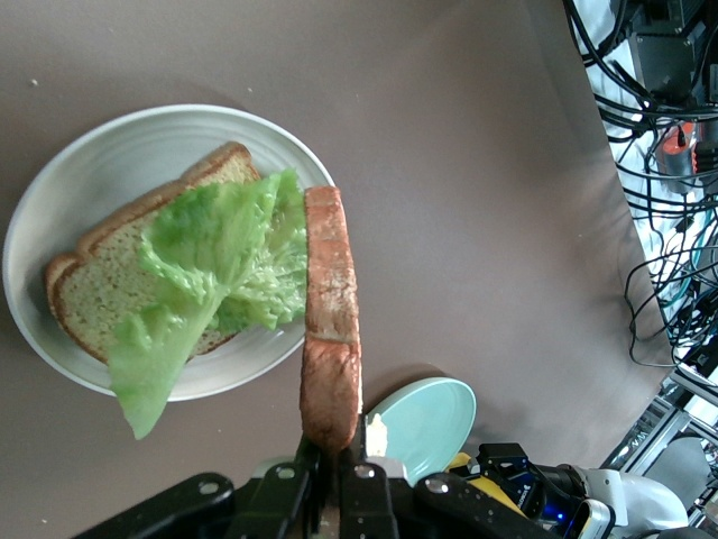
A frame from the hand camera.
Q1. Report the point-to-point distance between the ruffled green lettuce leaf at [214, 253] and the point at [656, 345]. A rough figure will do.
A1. 1030 mm.

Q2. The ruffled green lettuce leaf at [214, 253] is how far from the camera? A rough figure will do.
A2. 253 mm.

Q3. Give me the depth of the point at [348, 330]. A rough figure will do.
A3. 131 mm.

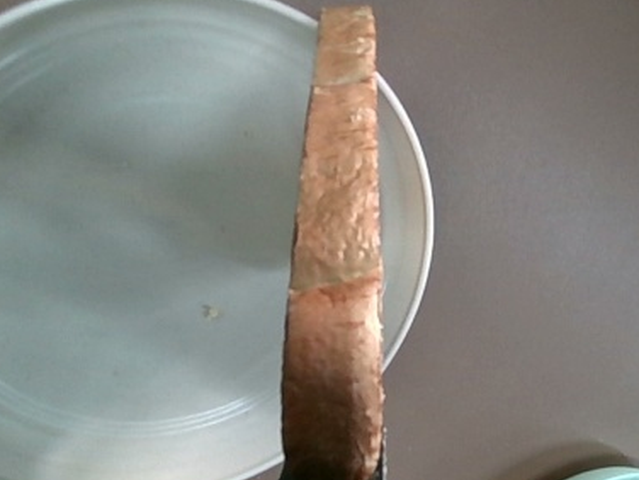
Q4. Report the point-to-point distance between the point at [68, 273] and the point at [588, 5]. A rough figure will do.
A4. 244 mm.

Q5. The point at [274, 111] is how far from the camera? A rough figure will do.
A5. 246 mm.

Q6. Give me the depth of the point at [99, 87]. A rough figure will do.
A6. 220 mm.

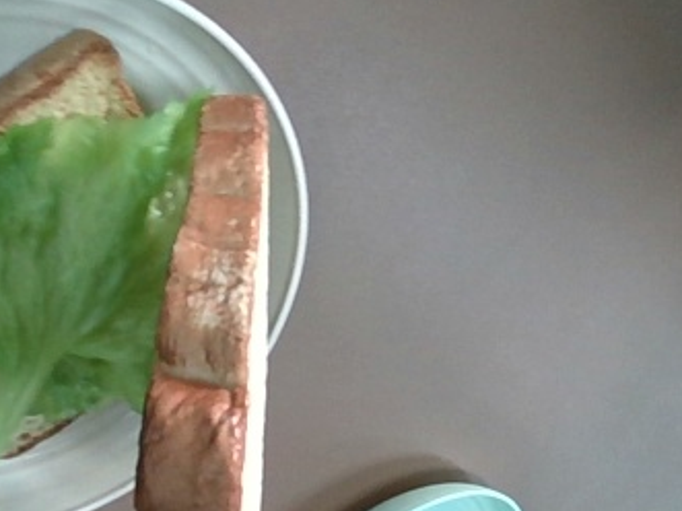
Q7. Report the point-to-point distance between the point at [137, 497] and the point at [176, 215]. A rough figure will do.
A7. 87 mm.

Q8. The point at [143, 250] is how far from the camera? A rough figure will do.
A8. 199 mm.

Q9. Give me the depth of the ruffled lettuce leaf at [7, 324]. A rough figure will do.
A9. 200 mm.

